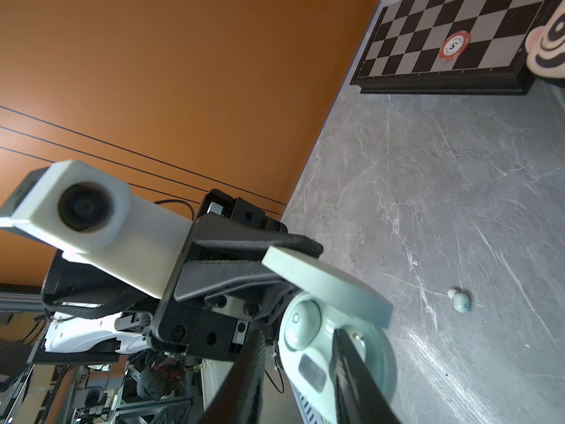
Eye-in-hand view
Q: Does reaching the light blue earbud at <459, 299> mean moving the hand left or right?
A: Right
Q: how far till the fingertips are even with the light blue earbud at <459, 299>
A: 14 centimetres
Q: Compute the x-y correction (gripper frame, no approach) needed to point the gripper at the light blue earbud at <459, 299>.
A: 20 centimetres to the right, then 13 centimetres down
